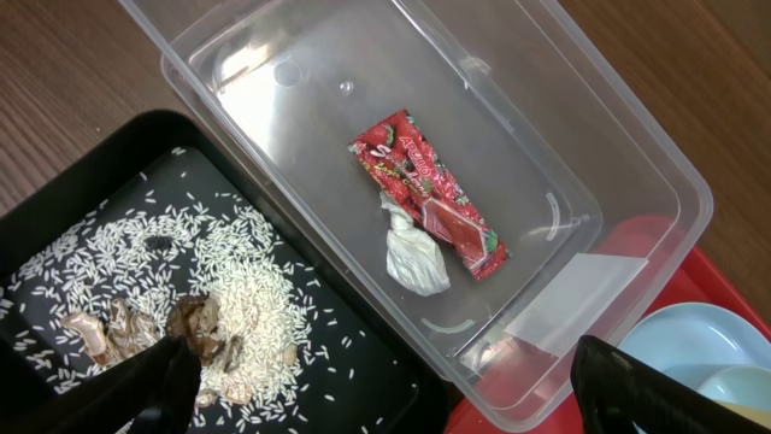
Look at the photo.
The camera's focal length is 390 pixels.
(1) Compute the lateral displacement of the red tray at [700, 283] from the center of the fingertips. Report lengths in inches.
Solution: 10.8 inches right
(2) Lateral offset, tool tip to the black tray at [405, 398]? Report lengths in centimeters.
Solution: 1.4 centimeters right
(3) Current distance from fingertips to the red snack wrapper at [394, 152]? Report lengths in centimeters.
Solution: about 20.3 centimeters
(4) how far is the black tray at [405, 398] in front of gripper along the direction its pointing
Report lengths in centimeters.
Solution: about 12.4 centimeters
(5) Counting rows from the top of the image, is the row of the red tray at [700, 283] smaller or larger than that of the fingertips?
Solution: smaller
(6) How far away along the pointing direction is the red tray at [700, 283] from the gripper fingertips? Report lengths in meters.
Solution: about 0.207 meters
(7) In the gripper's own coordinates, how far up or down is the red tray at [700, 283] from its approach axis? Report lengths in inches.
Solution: 5.0 inches down
